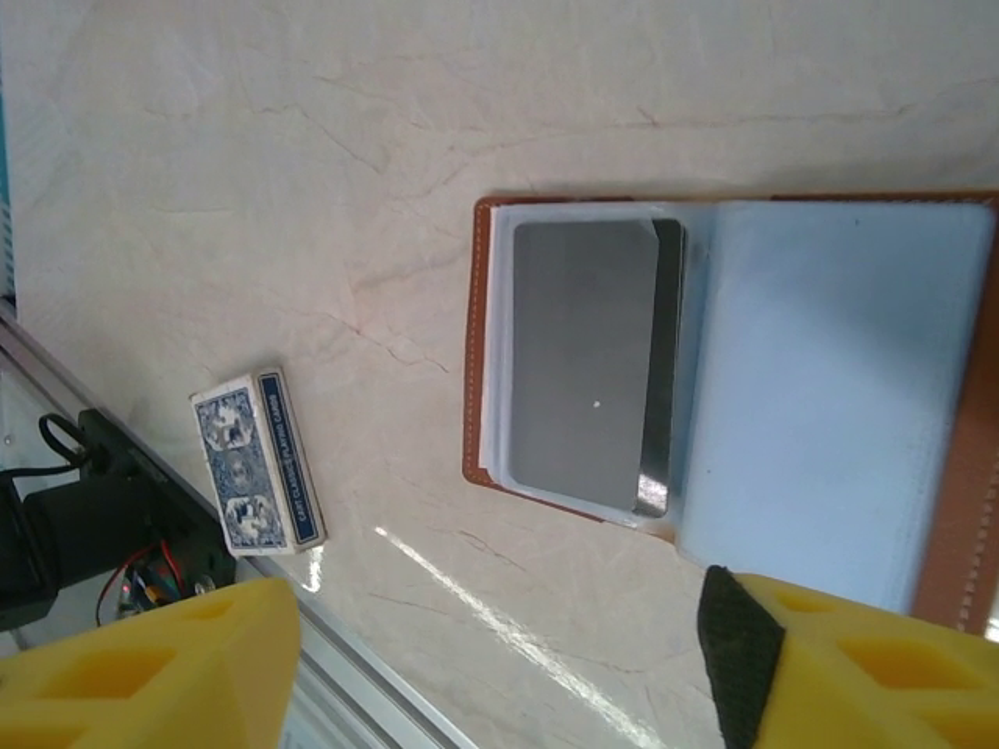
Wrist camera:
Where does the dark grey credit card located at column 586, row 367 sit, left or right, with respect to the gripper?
In the photo, the dark grey credit card located at column 586, row 367 is found to the right of the gripper.
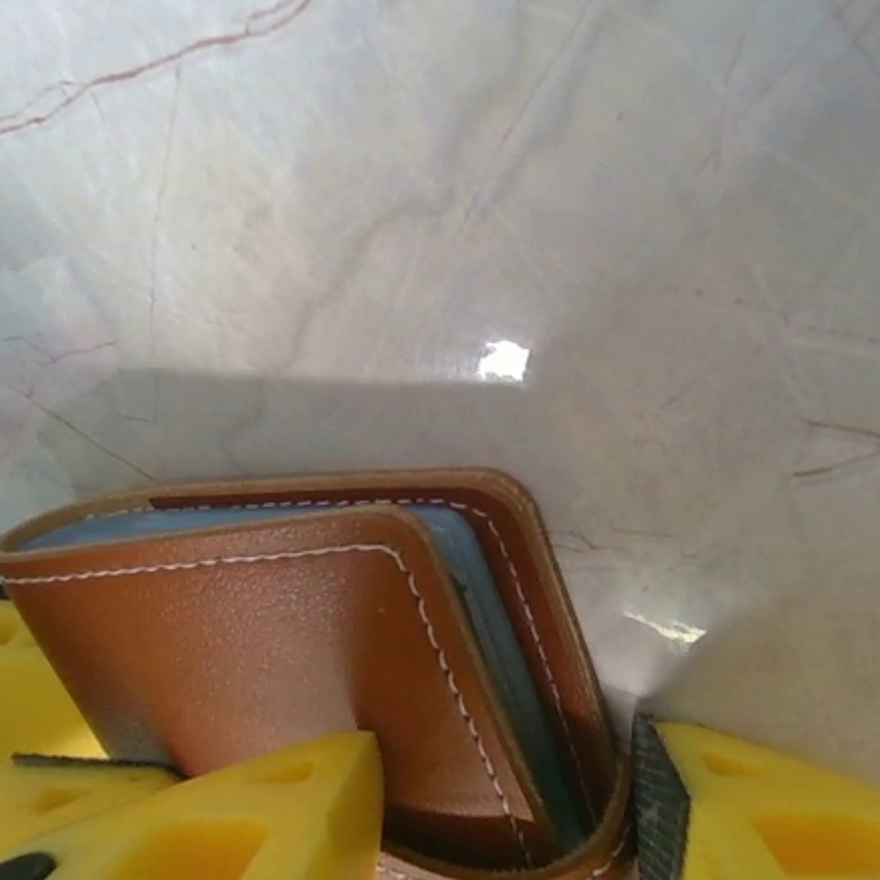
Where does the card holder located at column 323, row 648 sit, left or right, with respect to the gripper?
In the photo, the card holder located at column 323, row 648 is found to the left of the gripper.
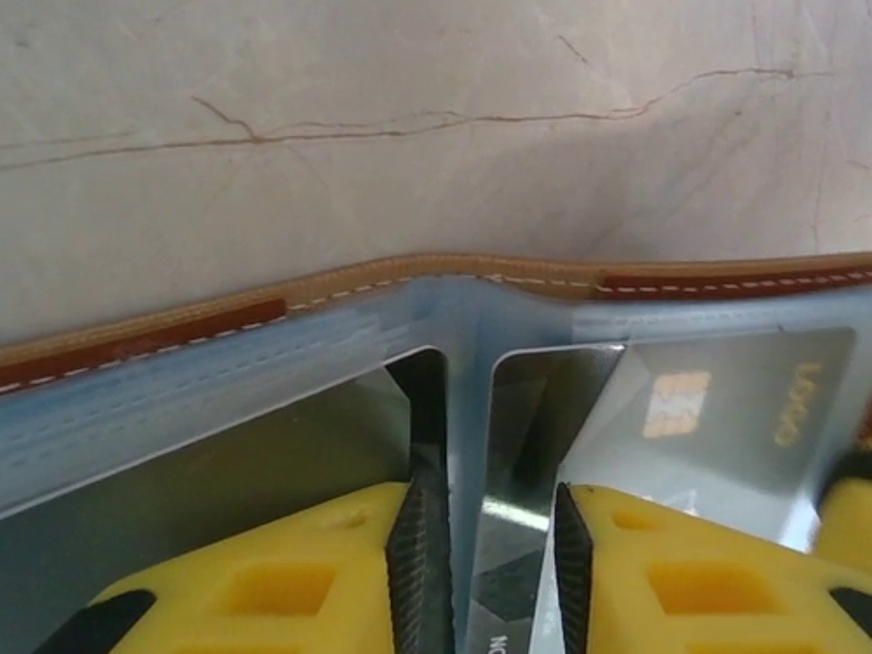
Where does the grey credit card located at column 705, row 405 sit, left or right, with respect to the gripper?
In the photo, the grey credit card located at column 705, row 405 is found to the right of the gripper.
